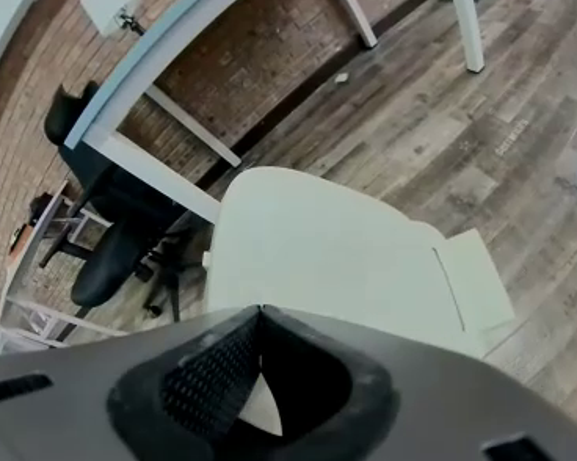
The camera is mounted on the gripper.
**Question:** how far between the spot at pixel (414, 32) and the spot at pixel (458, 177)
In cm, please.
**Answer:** 101.5

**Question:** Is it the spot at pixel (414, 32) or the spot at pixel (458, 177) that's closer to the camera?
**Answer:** spot at pixel (458, 177)

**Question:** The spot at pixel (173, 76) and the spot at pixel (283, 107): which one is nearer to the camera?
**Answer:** spot at pixel (173, 76)

